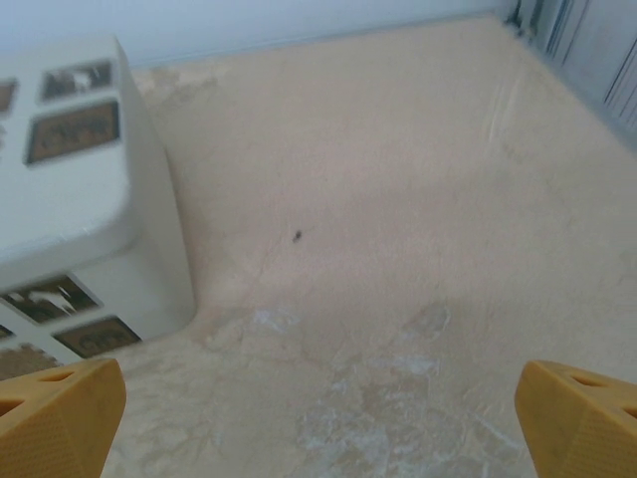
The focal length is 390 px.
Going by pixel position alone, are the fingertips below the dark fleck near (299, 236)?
Yes.

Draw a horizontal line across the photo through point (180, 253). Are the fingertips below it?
Yes.

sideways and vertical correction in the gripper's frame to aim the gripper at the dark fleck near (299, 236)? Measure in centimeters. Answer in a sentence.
It's 1.3 centimeters to the left and 3.2 centimeters down in the gripper's frame.

